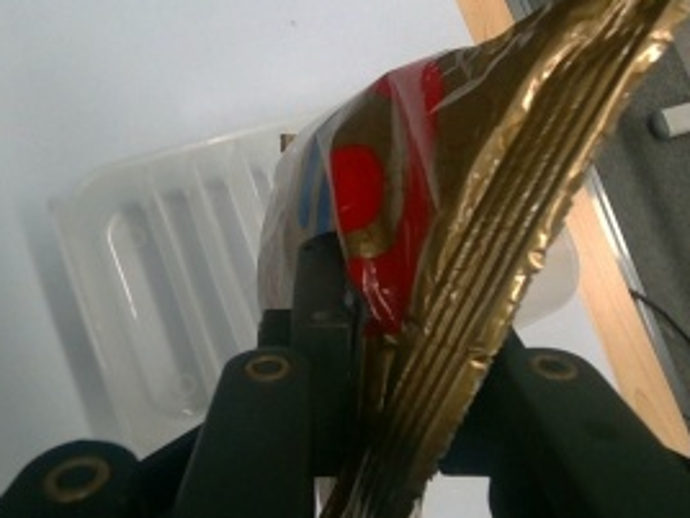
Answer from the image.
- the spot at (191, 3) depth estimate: 348 mm.
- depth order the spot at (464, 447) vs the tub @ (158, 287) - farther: The tub @ (158, 287).
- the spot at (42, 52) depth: 315 mm.
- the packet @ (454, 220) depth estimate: 70 mm.
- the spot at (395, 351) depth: 76 mm.
